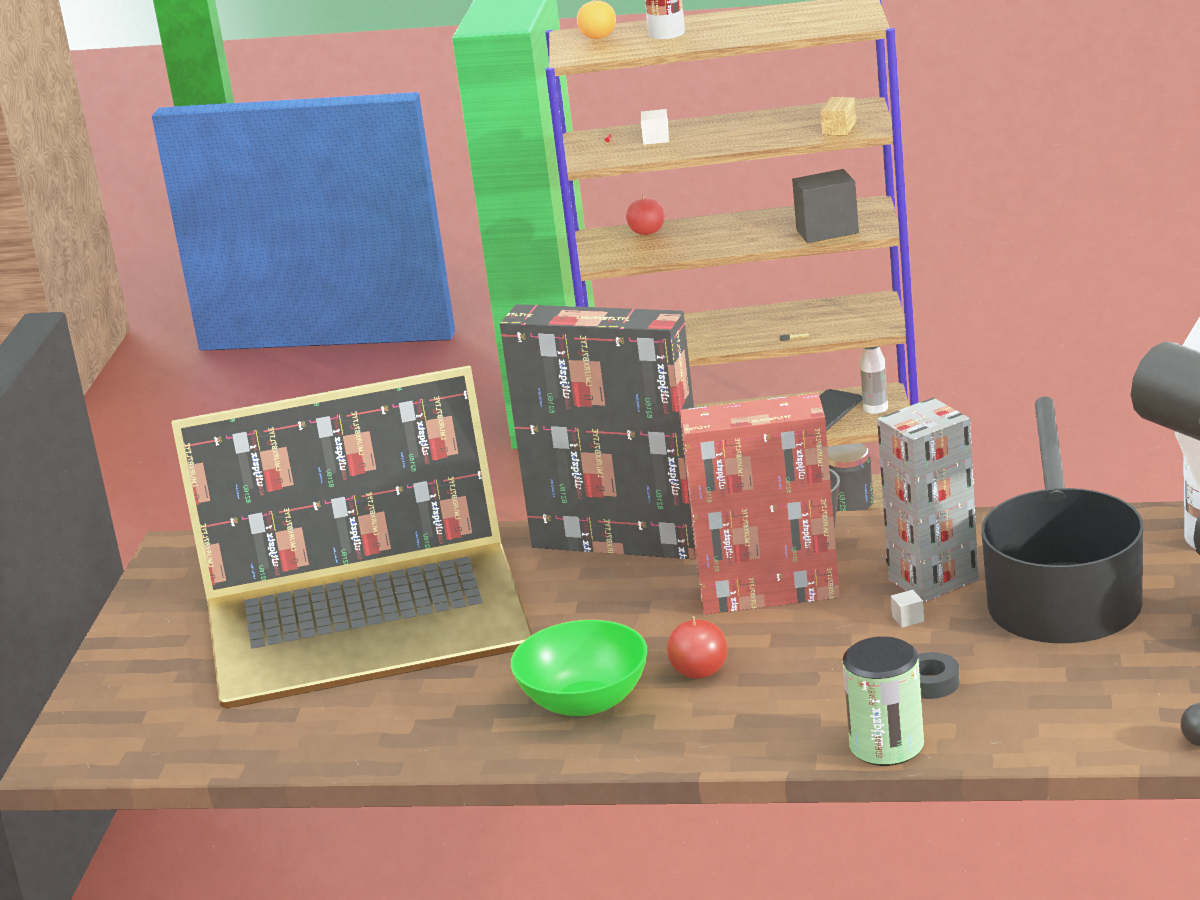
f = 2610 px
Pixel column 152, row 129 has a depth from the camera of 6.89 m.
The cube @ column 907, row 608 and the laptop @ column 347, row 537 are 0.67 m apart.
Straight-line distance, pixel column 263, row 495 to the box @ column 601, row 427: 0.40 m.
The Euclidean distance from pixel column 362, row 666 to pixel column 152, row 129 measures 4.30 m.
